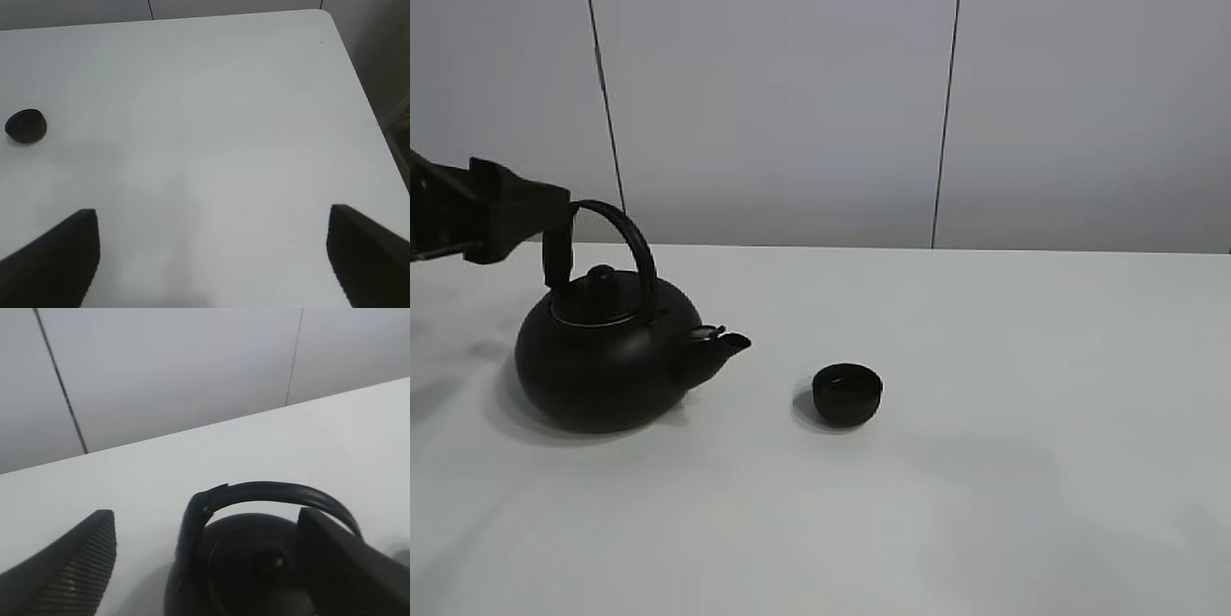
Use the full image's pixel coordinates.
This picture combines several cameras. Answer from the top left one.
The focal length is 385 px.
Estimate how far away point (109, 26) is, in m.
0.615
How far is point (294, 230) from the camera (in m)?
0.389
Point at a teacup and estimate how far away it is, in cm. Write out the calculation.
Location: (26, 126)
Edge pixels: (18, 111), (34, 142)
Size in the image = √((34 − 18)² + (142 − 111)²) = 35 px
Real size ≈ 4.5 cm
Distance from the camera = focal length × real size ÷ size in the image = 385 × 4.5 ÷ 35 = 49.5 cm
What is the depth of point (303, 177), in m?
0.428
